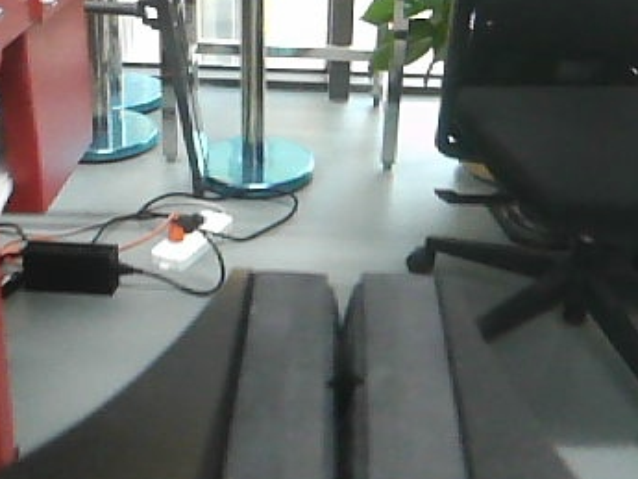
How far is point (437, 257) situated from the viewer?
192.9 cm

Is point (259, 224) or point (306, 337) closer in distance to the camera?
point (306, 337)

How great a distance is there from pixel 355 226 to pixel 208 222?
32.9cm

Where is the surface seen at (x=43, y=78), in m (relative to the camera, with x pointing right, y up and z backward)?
(-0.314, 0.184, -1.030)

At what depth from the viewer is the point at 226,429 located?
87 millimetres

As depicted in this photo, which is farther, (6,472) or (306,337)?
(306,337)

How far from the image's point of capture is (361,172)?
2.31 metres

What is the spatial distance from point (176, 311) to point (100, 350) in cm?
17.2

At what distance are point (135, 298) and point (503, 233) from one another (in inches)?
31.65

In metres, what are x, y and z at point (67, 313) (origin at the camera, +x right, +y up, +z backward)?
(-0.463, -0.134, -1.717)

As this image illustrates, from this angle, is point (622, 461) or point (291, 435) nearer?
point (291, 435)

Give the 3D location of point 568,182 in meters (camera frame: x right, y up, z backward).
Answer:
(0.346, 0.080, -1.263)

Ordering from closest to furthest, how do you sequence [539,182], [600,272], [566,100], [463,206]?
[539,182]
[566,100]
[600,272]
[463,206]

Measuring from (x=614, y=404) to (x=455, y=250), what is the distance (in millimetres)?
433

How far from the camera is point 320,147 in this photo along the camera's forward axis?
2.46m

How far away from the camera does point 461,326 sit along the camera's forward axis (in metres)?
0.11

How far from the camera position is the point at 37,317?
5.574 ft

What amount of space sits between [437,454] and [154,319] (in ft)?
5.43

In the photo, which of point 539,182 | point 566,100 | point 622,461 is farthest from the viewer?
point 566,100

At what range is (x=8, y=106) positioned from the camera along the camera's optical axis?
3.286 ft

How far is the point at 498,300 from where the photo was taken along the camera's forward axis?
178.3 centimetres

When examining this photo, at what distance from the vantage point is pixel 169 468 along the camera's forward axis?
78 millimetres

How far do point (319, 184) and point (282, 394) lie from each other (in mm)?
2157
